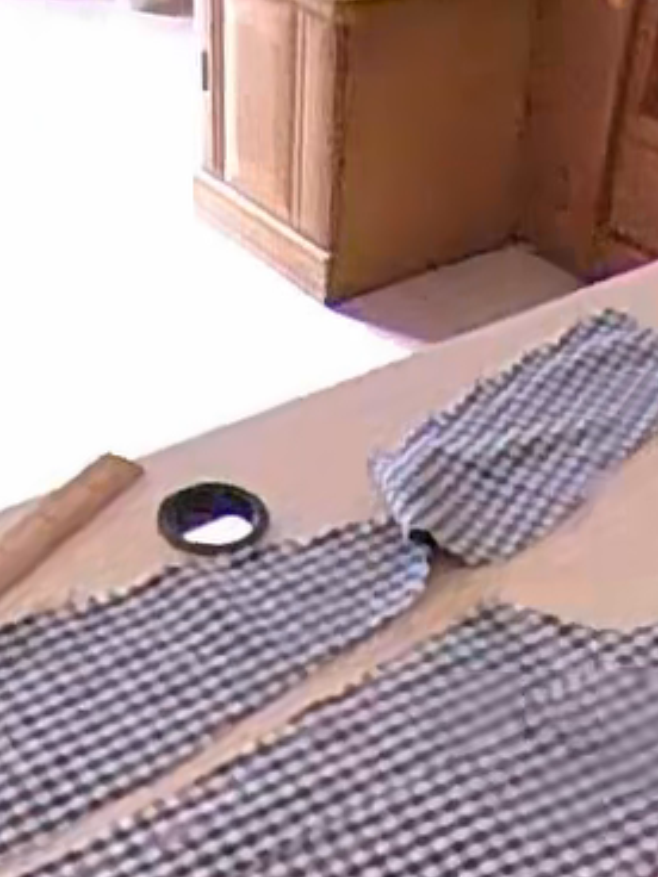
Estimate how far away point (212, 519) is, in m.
0.783
